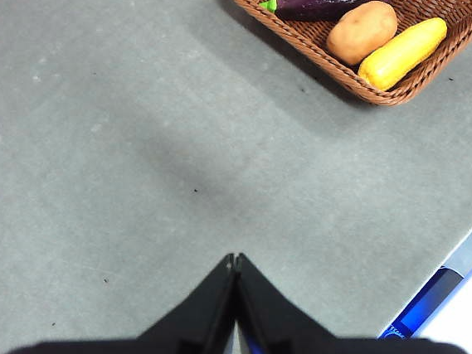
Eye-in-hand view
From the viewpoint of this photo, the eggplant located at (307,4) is 0.50 meters away.
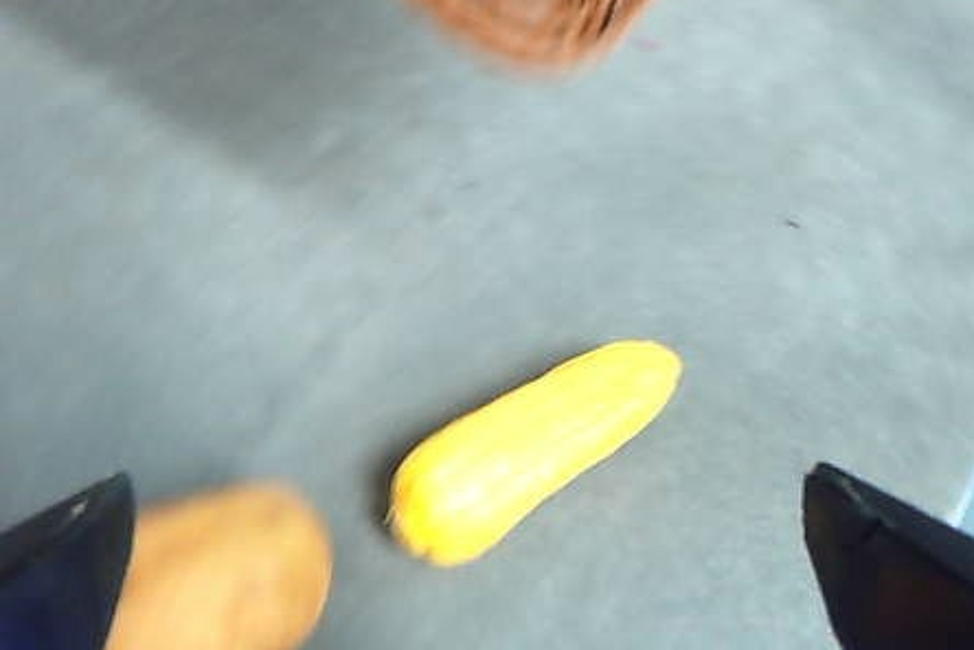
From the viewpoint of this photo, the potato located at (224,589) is 0.29 meters away.
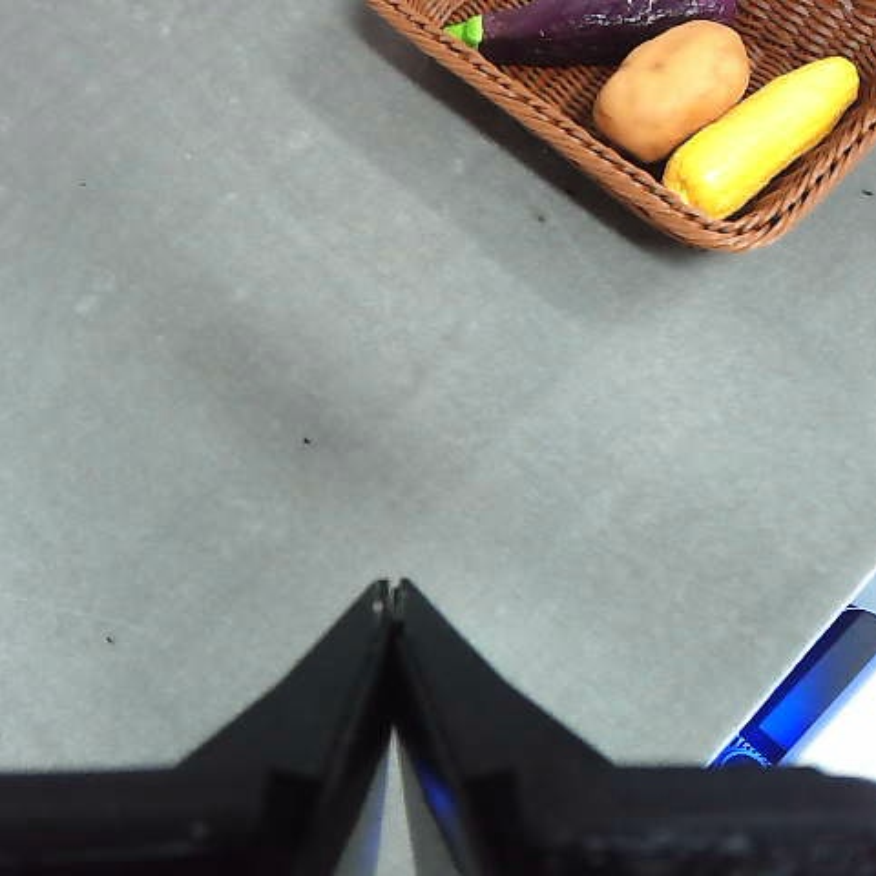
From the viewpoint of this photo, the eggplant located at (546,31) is 0.50 meters away.
